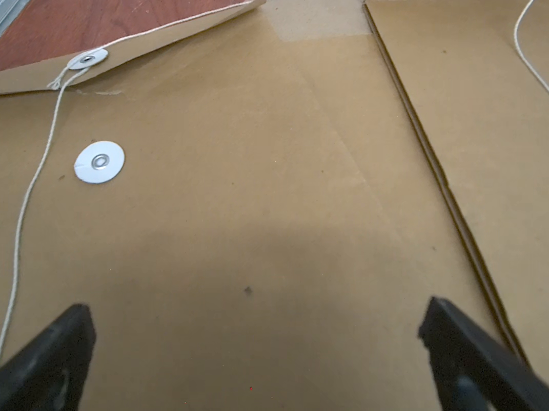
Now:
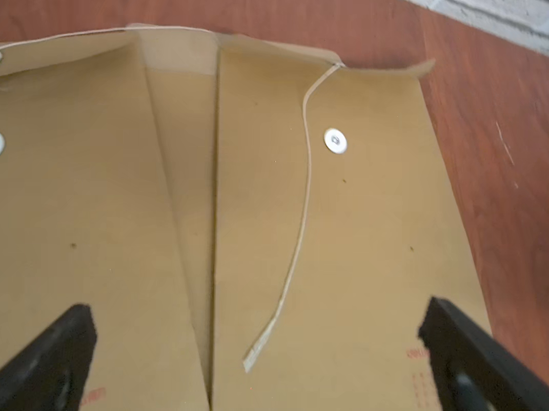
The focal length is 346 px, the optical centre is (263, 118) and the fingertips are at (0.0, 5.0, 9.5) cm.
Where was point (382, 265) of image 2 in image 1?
out of view
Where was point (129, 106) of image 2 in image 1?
[274, 84]
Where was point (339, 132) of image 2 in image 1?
out of view
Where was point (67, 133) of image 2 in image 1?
[202, 129]
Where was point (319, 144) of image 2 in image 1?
out of view
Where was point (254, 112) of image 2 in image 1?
[447, 61]
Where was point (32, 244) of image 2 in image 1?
[185, 295]
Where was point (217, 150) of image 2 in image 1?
[416, 118]
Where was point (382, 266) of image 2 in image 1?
out of view
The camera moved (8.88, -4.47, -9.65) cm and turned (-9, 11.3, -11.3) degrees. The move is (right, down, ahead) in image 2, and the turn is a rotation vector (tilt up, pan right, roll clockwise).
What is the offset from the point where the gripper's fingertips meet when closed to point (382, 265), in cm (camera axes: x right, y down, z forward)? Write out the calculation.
Match in image 1: out of view, so can't triangulate
Depth by eye ≈ 30.1 cm
Right of the camera ≈ 10.4 cm
Down from the camera ≈ 12.0 cm
From the fingertips = (right, down, depth) - fingertips = (10.4, 12.0, 30.1) - (0.0, 5.0, 9.5) = (10.4, 7.0, 20.6) cm
Would the fingertips close on that exact spot? no
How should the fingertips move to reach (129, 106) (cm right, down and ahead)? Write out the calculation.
Match in image 1: (274, 84)
Lens distortion: small
With the camera's turn undone = (274, 84) rotated by (9, -11.3, 11.3) degrees = (217, 23)
Shift in x = 217 - 129 = 88 px
Pixels from centre = 217 - 263 = -46 px
Depth = (focal length * move right - pixels from centre * move ahead) / shift = (346 * 8.88 - (-46) * (-9.65)) / 88 = (3072.48 - 443.9) / 88 = 2628.58 / 88 = 29.9 cm
Right of the camera = (x - centre x) * depth / focal length = (129 - 263) * 29.9 / 346 = -11.6 cm
Down from the camera = (y - centre y) * depth / focal length = (106 - 118) * 29.9 / 346 = -1.0 cm
From the fingertips = (right, down, depth) - fingertips = (-11.6, -1.0, 29.9) - (0.0, 5.0, 9.5) = (-11.6, -6.0, 20.4) cm
Would the fingertips close on that exact spot? no
